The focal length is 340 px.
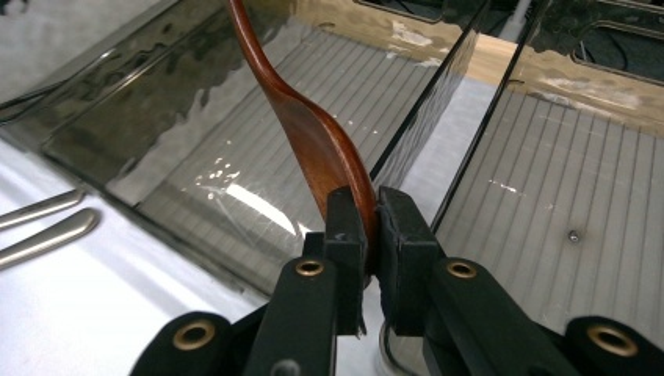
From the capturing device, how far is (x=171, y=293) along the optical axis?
20.0 centimetres

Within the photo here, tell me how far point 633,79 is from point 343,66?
214 mm

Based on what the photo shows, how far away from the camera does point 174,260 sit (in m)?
0.211

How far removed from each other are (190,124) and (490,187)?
221 millimetres

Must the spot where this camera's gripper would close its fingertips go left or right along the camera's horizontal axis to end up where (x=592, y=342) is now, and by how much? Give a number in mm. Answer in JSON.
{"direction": "right", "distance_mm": 31}

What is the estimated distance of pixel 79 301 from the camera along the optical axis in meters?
0.201

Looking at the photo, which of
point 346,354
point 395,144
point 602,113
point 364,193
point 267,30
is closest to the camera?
point 364,193

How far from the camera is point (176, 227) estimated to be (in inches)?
8.84

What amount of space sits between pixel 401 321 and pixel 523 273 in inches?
6.17

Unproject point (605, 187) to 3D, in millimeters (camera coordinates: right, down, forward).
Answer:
(182, -1, 224)

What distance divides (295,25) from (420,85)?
0.137 m

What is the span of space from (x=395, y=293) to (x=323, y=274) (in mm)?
18

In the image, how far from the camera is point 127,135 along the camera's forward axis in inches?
8.26

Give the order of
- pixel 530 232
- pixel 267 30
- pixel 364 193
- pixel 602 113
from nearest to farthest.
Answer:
1. pixel 364 193
2. pixel 530 232
3. pixel 602 113
4. pixel 267 30

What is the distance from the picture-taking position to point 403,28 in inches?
11.68

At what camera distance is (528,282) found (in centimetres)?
19.3

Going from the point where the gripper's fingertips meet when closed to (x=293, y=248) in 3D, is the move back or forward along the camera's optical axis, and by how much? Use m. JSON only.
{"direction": "forward", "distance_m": 0.097}

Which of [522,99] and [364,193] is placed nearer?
[364,193]

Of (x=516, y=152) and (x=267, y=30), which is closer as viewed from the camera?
(x=516, y=152)

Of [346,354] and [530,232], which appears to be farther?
[530,232]

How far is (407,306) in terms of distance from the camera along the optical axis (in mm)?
73

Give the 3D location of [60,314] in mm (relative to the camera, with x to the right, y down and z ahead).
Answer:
(-159, 74, 198)

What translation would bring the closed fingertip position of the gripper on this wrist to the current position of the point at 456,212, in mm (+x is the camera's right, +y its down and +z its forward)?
(71, 9, 106)

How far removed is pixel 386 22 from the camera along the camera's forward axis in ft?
0.987

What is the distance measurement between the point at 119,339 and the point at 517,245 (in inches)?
9.32

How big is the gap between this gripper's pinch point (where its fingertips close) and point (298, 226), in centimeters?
11.1

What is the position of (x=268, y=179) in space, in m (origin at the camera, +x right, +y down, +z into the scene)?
(-0.044, -0.006, 0.239)
